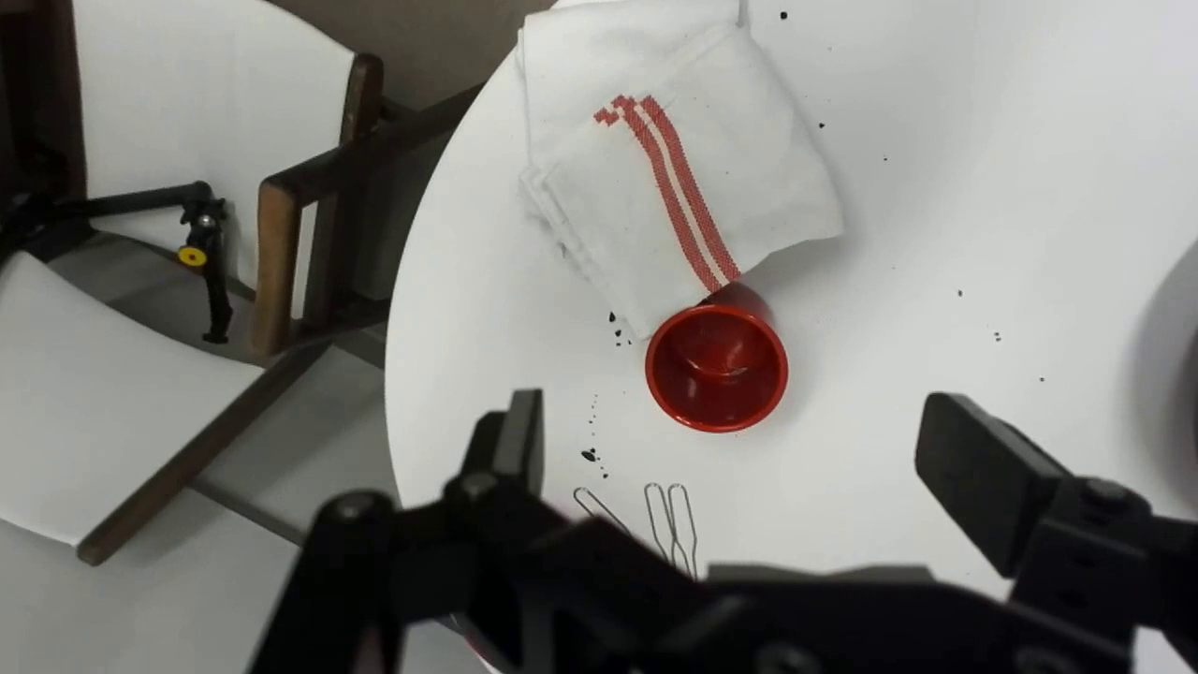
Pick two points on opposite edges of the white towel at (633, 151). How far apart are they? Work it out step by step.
Actual size ≈ 17.5 cm
Edges: (536, 204), (774, 75)
Apparent size = √((774 - 536)² + (204 - 75)²) = 271 px
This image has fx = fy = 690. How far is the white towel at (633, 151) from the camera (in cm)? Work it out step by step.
Distance = focal length · actual size / apparent size = 690 · 17.5 / 271 = 44.6 cm
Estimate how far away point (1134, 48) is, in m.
0.40
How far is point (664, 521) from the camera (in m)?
0.60
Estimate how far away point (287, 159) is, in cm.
97.2
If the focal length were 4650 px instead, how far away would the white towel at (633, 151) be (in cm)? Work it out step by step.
Distance = focal length · actual size / apparent size = 4650 · 17.5 / 271 = 300.3 cm
